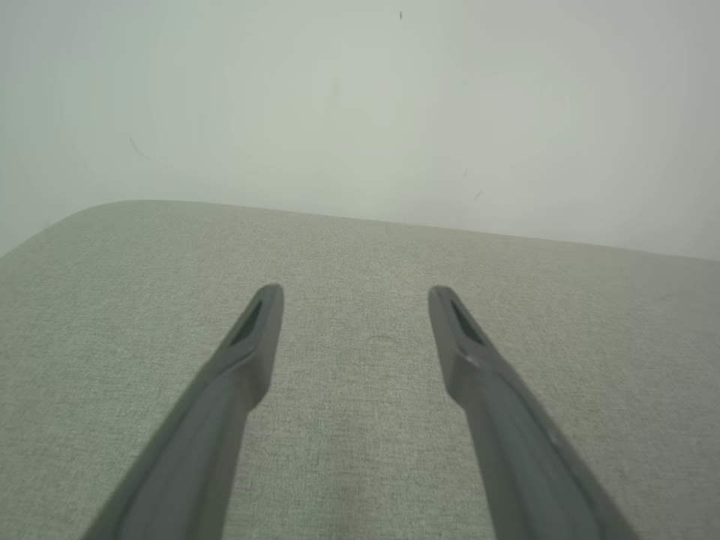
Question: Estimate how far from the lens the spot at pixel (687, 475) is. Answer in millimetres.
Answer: approximately 210 mm

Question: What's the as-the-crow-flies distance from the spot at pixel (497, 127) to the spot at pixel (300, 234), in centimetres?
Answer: approximately 40.0 cm

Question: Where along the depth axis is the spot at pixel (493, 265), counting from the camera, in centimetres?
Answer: approximately 38.8 cm

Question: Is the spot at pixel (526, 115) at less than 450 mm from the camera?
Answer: nope

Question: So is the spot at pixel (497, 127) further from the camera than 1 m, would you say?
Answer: nope

